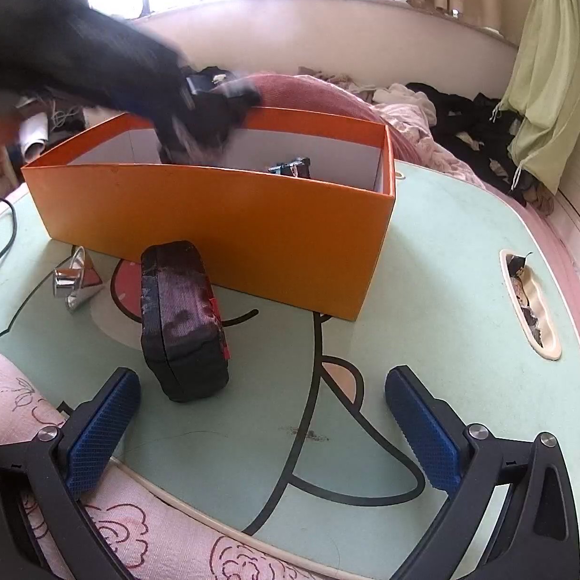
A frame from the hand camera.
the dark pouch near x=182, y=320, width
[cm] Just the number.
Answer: 2.6
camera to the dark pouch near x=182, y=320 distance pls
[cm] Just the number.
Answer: 9.1
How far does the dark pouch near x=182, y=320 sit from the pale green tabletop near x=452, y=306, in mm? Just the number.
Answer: 146
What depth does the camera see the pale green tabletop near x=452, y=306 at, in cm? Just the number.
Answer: 14.4
